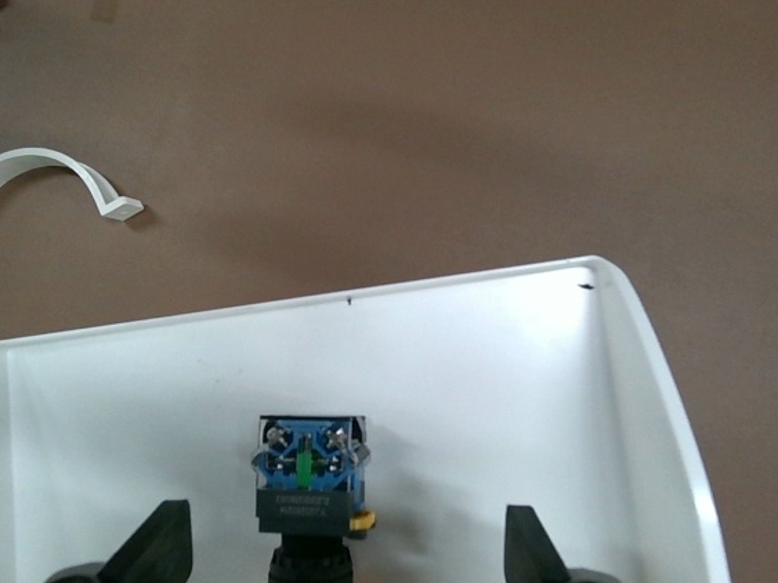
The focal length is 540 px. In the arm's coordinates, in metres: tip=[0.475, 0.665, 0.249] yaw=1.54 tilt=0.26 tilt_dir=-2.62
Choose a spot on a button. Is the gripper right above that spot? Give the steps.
Button: at (311, 569)
Spot straight below the gripper: (369, 491)
Error right in the image ≈ -0.017 m
Error up in the image ≈ -0.023 m
Image right, in the arm's axes = (cos(yaw), sin(yaw)) = (cos(1.54), sin(1.54)) = (0.031, 1.000)
Image up, in the arm's axes = (-sin(yaw), cos(yaw)) = (-1.000, 0.031)
Move = error right × image right + error up × image up = -0.017 × (0.031, 1.000) + (-0.023) × (-1.000, 0.031) = (0.022, -0.018) m
New position = tip + move = (0.475, 0.665) + (0.022, -0.018) = (0.497, 0.647) m
Distance to move = √(0.022² + (-0.018)²) = 0.028 m
Lined up (within 0.02 m)? 0.028 ≥ 0.02, so no
